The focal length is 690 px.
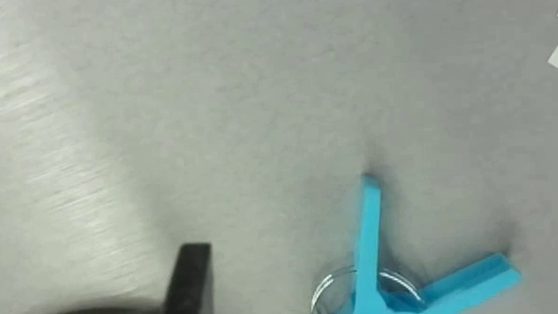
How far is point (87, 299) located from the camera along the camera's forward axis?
32.7 cm

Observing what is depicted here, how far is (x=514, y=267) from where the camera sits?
0.32 m

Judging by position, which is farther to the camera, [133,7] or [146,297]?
[146,297]

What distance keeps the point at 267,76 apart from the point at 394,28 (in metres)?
0.06

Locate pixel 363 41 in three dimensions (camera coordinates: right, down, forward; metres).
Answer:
(0.035, -0.049, 0.293)

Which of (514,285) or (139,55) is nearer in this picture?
(139,55)

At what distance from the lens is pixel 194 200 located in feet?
1.03

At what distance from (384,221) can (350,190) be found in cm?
2.2

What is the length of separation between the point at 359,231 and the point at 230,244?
0.06 metres

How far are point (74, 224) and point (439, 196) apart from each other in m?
0.17

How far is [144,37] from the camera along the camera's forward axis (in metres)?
0.29

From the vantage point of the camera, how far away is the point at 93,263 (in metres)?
0.32

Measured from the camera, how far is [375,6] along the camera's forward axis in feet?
0.95

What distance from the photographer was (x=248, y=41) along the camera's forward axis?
0.965ft

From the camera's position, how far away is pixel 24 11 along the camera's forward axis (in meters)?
0.29

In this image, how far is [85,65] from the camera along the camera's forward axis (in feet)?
0.98

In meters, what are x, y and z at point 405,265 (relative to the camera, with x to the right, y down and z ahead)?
(0.058, 0.050, 0.319)

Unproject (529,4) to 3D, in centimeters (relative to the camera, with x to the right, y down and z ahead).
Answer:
(10.3, -6.3, 28.9)

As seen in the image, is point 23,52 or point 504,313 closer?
point 23,52

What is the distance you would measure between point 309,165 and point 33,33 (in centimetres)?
13.2

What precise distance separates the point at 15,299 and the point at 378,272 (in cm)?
17.3
